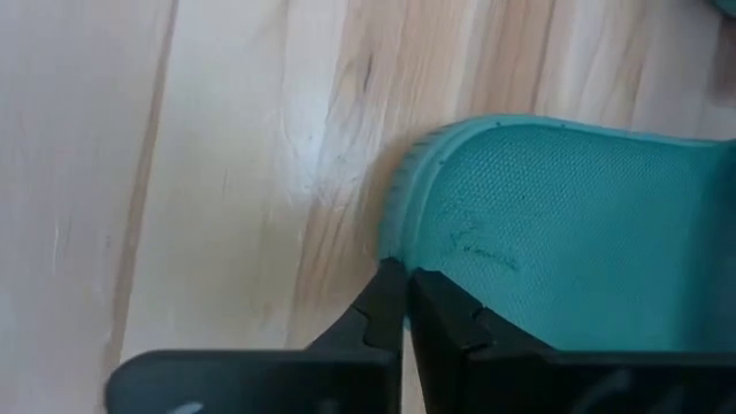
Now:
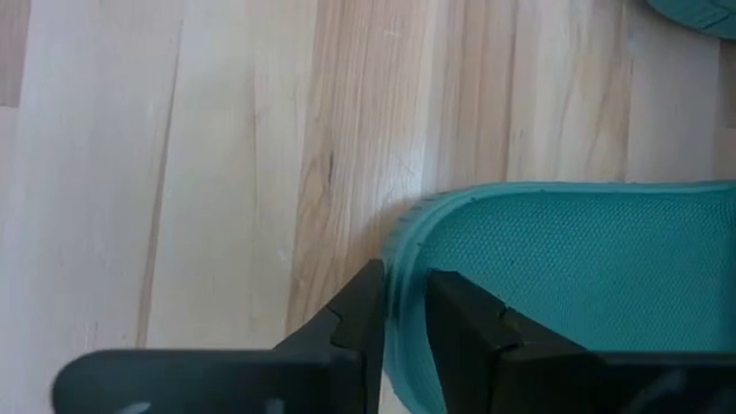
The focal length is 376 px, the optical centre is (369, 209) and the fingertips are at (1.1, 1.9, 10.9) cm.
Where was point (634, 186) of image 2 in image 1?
[636, 135]
